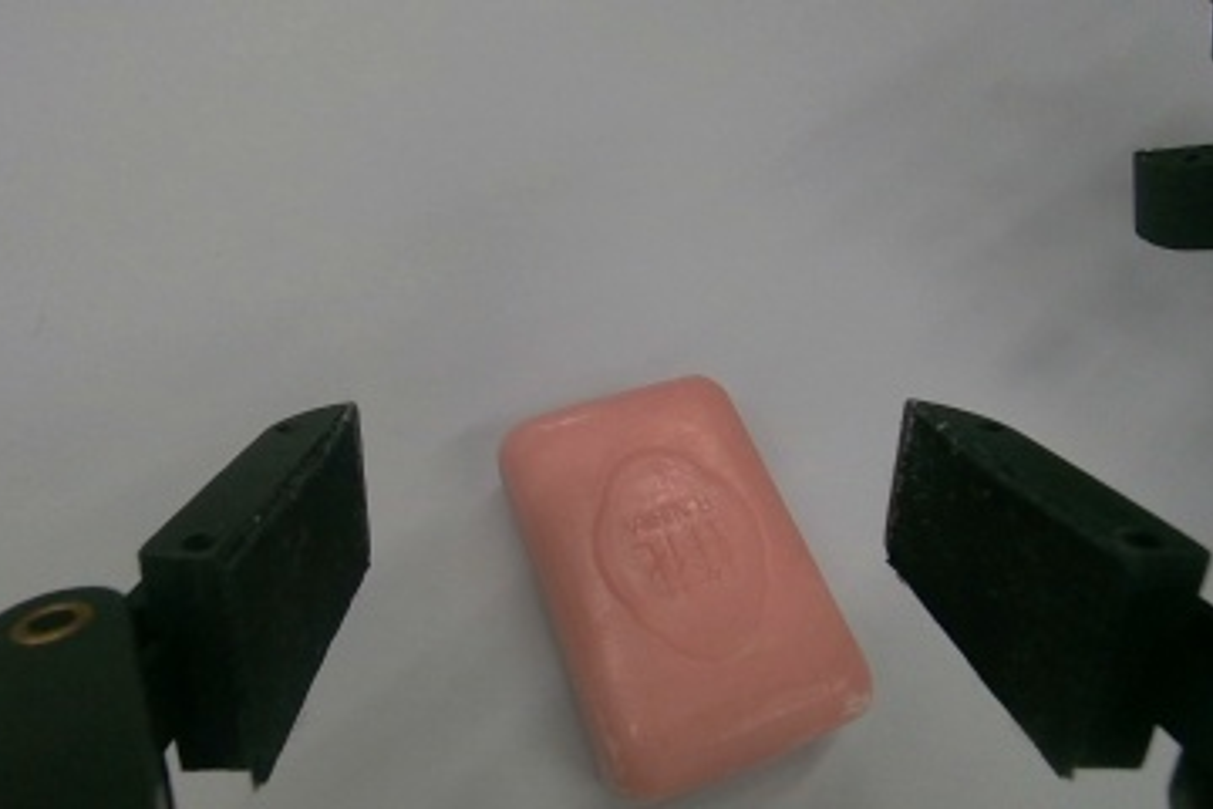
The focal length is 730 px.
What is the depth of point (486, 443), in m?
0.18
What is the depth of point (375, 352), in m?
0.19
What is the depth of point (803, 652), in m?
0.13
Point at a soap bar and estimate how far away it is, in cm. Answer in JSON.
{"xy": [712, 658], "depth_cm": 13.2}
